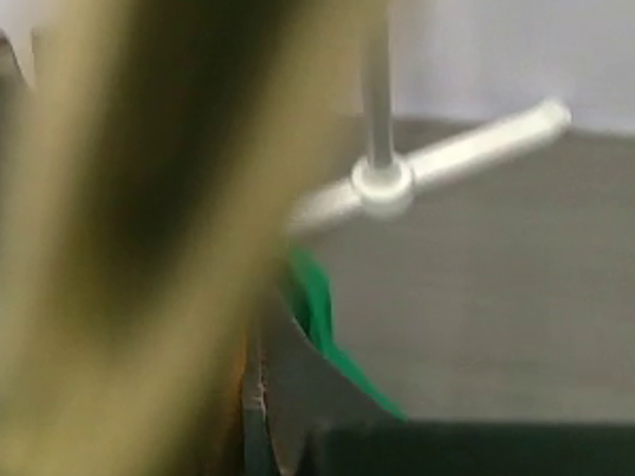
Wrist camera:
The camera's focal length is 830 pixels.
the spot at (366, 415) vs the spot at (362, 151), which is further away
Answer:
The spot at (362, 151).
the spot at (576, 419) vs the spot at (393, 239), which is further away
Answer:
The spot at (393, 239).
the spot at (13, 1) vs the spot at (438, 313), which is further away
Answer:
The spot at (13, 1).
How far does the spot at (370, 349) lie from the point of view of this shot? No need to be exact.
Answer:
0.70 metres.
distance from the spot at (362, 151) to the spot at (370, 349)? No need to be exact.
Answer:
0.22 metres.
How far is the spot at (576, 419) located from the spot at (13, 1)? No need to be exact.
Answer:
0.67 metres.
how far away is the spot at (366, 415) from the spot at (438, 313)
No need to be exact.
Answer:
0.63 metres.
